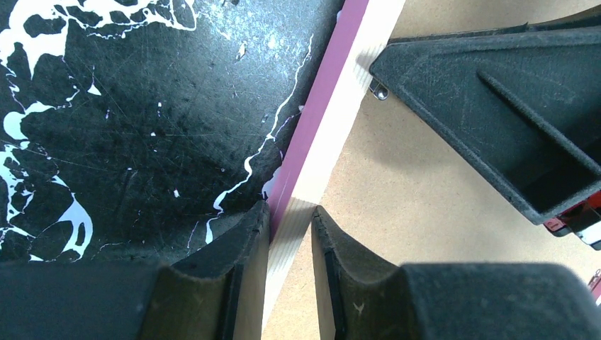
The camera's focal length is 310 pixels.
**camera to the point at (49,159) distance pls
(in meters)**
0.113 m.

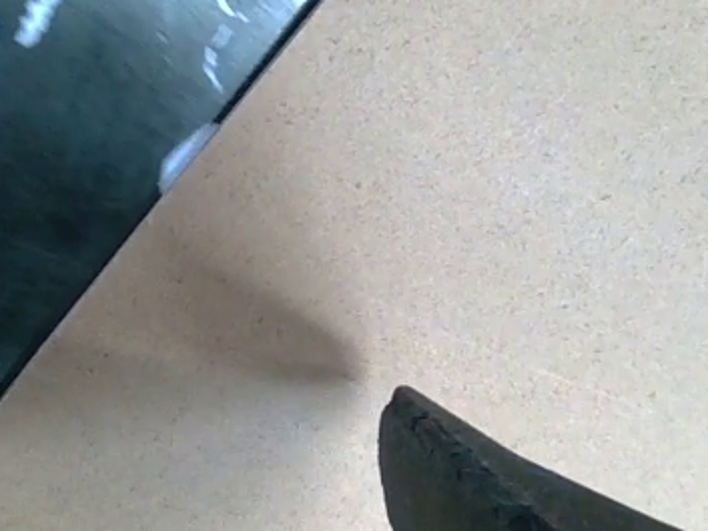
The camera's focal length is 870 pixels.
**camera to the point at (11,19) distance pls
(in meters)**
0.118 m.

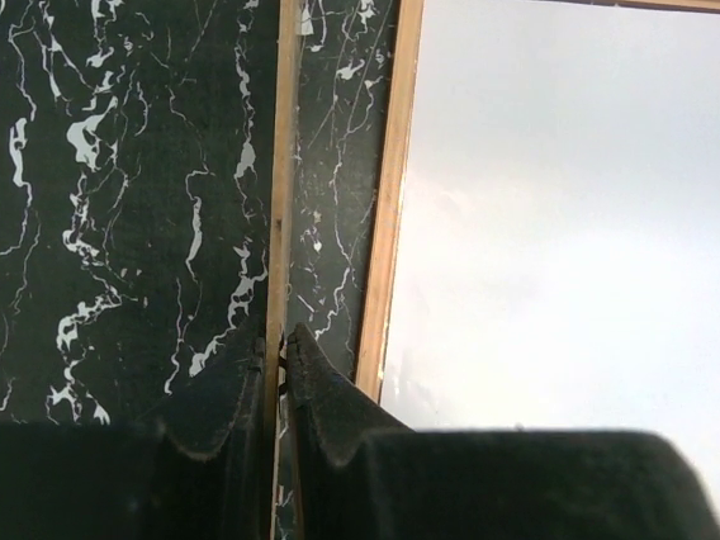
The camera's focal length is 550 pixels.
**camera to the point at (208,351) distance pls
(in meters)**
0.413 m.

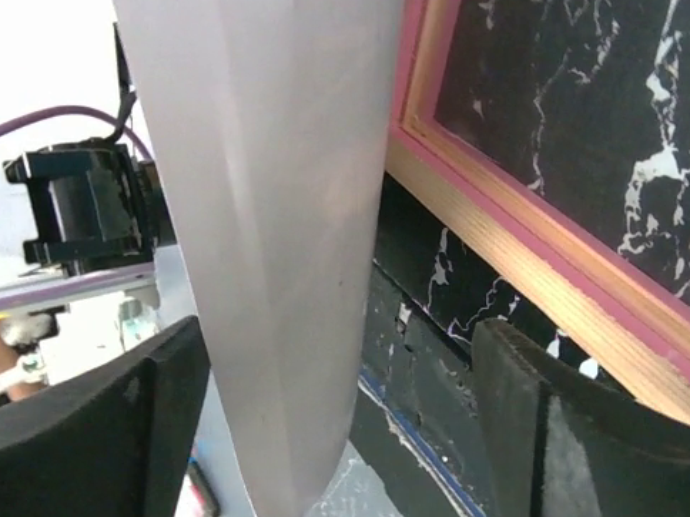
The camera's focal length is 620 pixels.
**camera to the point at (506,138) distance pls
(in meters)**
0.212 m.

